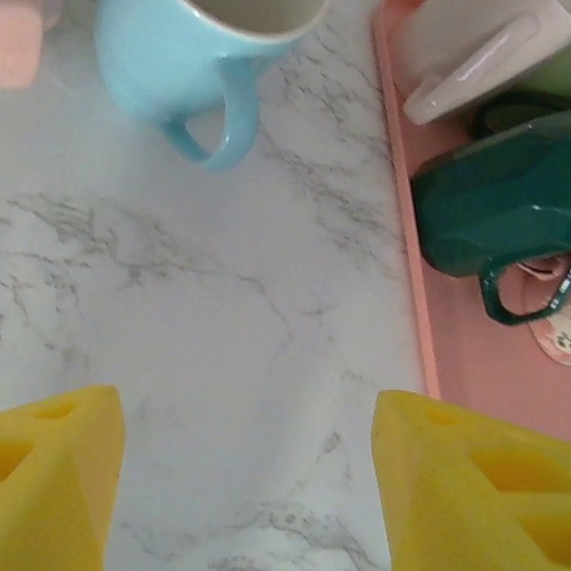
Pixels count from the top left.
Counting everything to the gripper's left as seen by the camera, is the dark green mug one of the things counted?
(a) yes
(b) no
(b) no
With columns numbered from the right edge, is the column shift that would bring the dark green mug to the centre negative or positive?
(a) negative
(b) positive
(b) positive
